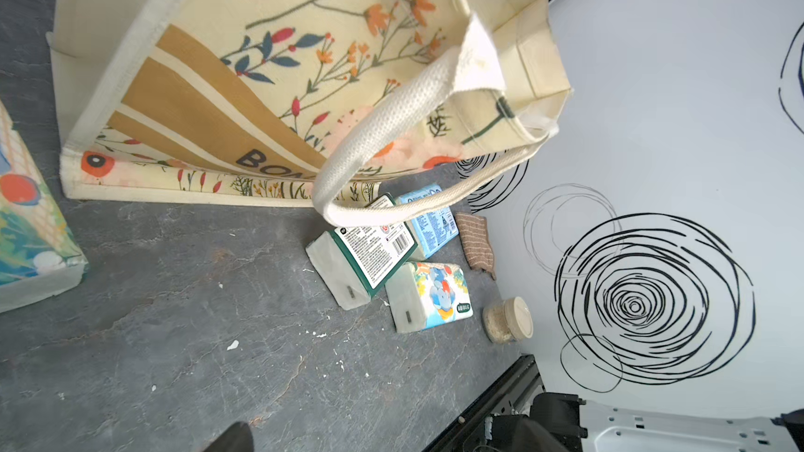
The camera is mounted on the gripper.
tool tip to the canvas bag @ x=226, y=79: 182 mm
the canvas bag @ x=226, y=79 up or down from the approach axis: up
